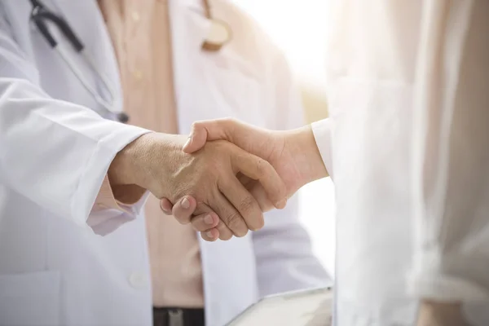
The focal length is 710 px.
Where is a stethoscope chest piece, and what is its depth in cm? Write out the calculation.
Position in the image: (217, 36)
Edges: (209, 50), (224, 22)
Span in the image = sqrt((224 - 209)^2 + (50 - 22)^2) = 32 px
Physical span ≈ 4.2 cm
Distance = focal length * physical span / span in the image = 710 * 4.2 / 32 = 93.2 cm
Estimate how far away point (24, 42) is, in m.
0.768
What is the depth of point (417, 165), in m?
0.469
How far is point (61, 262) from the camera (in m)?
0.752
